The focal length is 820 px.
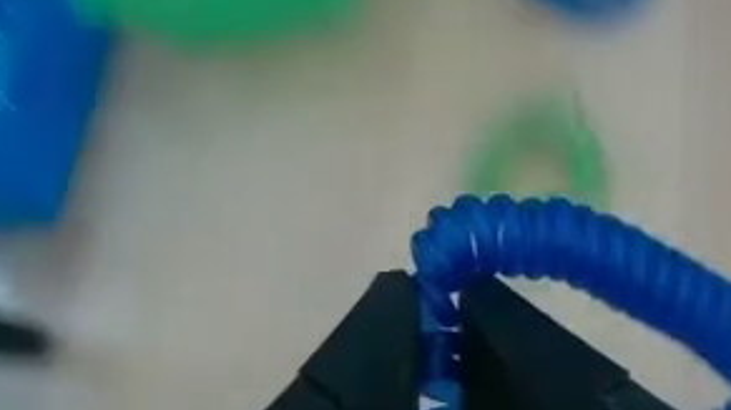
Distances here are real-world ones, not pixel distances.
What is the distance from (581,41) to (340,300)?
0.117m

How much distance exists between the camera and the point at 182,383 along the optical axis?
0.292 meters

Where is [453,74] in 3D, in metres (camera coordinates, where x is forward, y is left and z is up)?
(0.288, -0.031, 0.047)

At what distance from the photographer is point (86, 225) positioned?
1.168 ft

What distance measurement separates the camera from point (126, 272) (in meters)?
0.331

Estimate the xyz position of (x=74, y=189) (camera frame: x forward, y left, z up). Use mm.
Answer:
(371, 134, 7)

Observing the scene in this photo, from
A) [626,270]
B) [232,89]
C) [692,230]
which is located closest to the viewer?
[626,270]

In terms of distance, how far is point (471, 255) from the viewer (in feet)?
0.332

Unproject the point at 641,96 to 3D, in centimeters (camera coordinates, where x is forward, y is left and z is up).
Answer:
(24.8, -8.4, 3.3)

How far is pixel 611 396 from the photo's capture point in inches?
2.83

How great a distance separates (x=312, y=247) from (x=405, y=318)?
0.199 metres

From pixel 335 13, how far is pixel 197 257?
11.1 centimetres

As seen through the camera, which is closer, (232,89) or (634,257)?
(634,257)

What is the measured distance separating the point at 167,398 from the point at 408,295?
0.217 m

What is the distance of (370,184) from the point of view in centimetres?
28.7

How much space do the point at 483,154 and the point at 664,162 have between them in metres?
0.057

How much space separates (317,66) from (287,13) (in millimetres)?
24

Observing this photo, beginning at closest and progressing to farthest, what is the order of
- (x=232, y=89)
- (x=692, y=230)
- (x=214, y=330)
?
(x=692, y=230) → (x=214, y=330) → (x=232, y=89)

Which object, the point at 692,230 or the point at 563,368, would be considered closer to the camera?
the point at 563,368

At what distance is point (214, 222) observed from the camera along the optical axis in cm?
31.7

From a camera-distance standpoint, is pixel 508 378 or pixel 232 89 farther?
pixel 232 89

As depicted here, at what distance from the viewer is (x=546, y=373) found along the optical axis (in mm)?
76

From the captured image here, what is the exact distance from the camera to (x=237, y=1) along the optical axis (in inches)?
12.28
